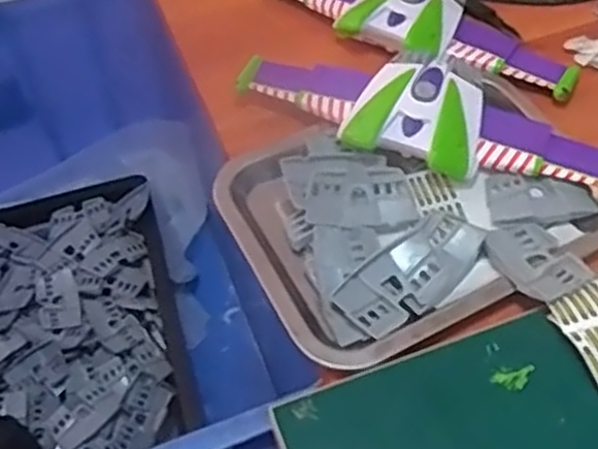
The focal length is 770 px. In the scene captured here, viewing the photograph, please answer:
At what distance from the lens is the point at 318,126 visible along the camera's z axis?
1.905 ft

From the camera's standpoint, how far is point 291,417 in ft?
1.48

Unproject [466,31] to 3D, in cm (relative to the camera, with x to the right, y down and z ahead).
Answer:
(14.1, -16.2, 63.3)

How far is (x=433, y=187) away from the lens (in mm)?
546

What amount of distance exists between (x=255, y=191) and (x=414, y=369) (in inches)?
6.93

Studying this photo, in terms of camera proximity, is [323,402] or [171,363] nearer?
[323,402]

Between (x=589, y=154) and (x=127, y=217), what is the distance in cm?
57.3

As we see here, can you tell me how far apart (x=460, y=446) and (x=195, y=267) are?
1.865 ft

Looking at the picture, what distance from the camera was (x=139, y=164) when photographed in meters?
1.02

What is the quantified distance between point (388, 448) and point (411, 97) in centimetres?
24.1

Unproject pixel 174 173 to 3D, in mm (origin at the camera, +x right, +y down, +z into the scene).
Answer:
(-165, -68, 1015)

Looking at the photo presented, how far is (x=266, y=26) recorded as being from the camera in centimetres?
68.1

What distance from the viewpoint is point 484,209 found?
53.9 cm

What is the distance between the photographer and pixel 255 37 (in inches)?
26.63

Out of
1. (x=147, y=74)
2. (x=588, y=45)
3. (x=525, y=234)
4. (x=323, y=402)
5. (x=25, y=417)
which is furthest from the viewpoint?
(x=147, y=74)

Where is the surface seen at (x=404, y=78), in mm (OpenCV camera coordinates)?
(78, -108, 559)

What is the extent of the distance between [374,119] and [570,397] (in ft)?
0.74

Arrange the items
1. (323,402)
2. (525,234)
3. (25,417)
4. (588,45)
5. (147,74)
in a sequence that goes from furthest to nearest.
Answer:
(147,74) → (25,417) → (588,45) → (525,234) → (323,402)

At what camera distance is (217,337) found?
0.94 m

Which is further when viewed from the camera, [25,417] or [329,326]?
[25,417]

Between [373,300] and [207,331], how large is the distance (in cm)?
48.2

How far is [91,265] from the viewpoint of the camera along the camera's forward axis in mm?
906
